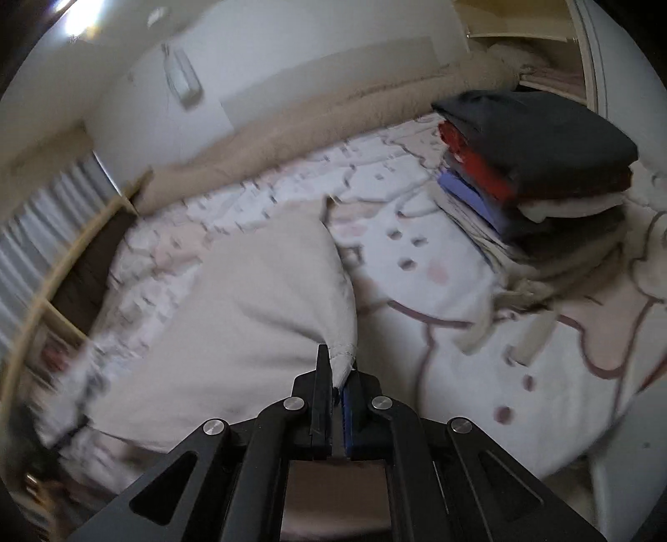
1. The spot at (199,127) and the spot at (448,446): which of them is farther from the lens? Answer in a sentence.
The spot at (199,127) is the more distant one.
2. Can you tell how far the spot at (289,418) is from the camera? Answer in a sentence.
It's 66 mm away.
3. Is it more than 560 mm from the camera to the spot at (211,138)? (Y/N)
Y.
4. If I'm looking through this camera, how far away is the spot at (198,109)? Tell me briefly.
Estimated at 839 mm.
5. So how far away from us is the spot at (308,403) in this picture? Answer in a sentence.
I'd estimate 74 mm.
6. Please estimate how far the spot at (199,127) lies from the spot at (289,418). Answer in a sentence.
My estimate is 1281 mm.
